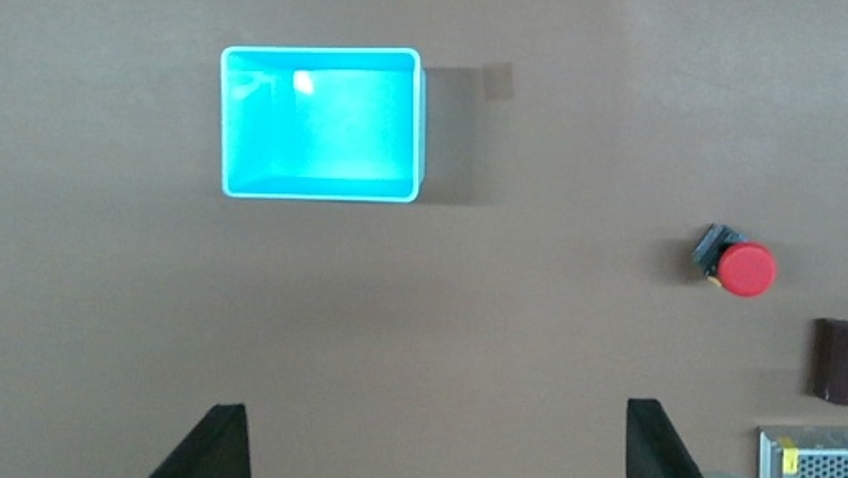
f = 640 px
- With the gripper opened to 8 cm, will the red button at column 746, row 265 fit between the fingers?
- yes
